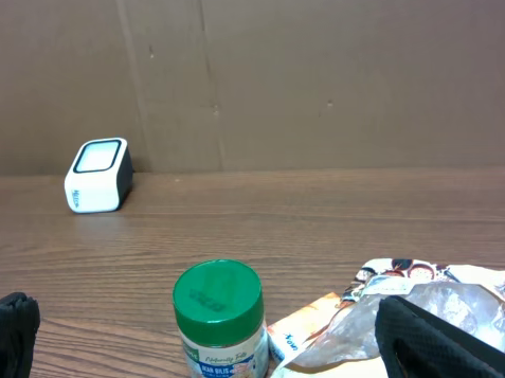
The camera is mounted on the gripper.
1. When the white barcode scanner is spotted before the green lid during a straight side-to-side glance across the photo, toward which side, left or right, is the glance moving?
right
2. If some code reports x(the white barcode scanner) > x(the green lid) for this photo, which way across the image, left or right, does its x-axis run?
left
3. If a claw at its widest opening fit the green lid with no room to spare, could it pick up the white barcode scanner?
no
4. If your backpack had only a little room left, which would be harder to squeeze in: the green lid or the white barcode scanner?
the white barcode scanner
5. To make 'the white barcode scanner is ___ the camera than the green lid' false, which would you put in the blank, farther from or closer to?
closer to
